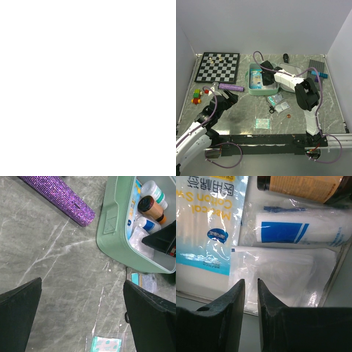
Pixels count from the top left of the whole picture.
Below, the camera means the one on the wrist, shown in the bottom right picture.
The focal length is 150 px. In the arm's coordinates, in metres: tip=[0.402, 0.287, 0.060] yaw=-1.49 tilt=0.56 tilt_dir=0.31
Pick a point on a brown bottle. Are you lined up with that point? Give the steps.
Brown bottle: pixel (301, 185)
Going straight down, the gripper lands at: (253, 275)
Gap right in the image ≈ 0.041 m
Gap up in the image ≈ 0.087 m
Image right, in the arm's axes = (cos(yaw), sin(yaw)) = (cos(-1.49), sin(-1.49)) = (0.081, -0.997)
Image up, in the arm's axes = (-sin(yaw), cos(yaw)) = (0.997, 0.081)
Move = gap right × image right + gap up × image up = 0.041 × (0.081, -0.997) + 0.087 × (0.997, 0.081) = (0.090, -0.034) m
New position = tip + move = (0.402, 0.287) + (0.090, -0.034) = (0.492, 0.253) m
Length of the move = √(0.090² + (-0.034)²) = 0.096 m
Lined up (within 0.02 m)? 0.096 ≥ 0.02, so no
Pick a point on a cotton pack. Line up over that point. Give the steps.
Cotton pack: pixel (197, 220)
Going straight down, the gripper lands at: (253, 275)
Gap right in the image ≈ -0.057 m
Gap up in the image ≈ 0.060 m
Image right, in the arm's axes = (cos(yaw), sin(yaw)) = (cos(-1.49), sin(-1.49)) = (0.081, -0.997)
Image up, in the arm's axes = (-sin(yaw), cos(yaw)) = (0.997, 0.081)
Move = gap right × image right + gap up × image up = -0.057 × (0.081, -0.997) + 0.060 × (0.997, 0.081) = (0.055, 0.062) m
New position = tip + move = (0.402, 0.287) + (0.055, 0.062) = (0.457, 0.349) m
Length of the move = √(0.055² + 0.062²) = 0.083 m
Lined up to begin with (within 0.02 m)? 0.083 ≥ 0.02, so no
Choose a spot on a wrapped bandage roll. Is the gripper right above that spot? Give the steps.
Wrapped bandage roll: pixel (305, 228)
Going straight down, the gripper lands at: (253, 275)
Gap right in the image ≈ 0.049 m
Gap up in the image ≈ 0.055 m
Image right, in the arm's axes = (cos(yaw), sin(yaw)) = (cos(-1.49), sin(-1.49)) = (0.081, -0.997)
Image up, in the arm's axes = (-sin(yaw), cos(yaw)) = (0.997, 0.081)
Move = gap right × image right + gap up × image up = 0.049 × (0.081, -0.997) + 0.055 × (0.997, 0.081) = (0.059, -0.044) m
New position = tip + move = (0.402, 0.287) + (0.059, -0.044) = (0.461, 0.243) m
Length of the move = √(0.059² + (-0.044)²) = 0.074 m
Lined up (within 0.02 m)? 0.074 ≥ 0.02, so no
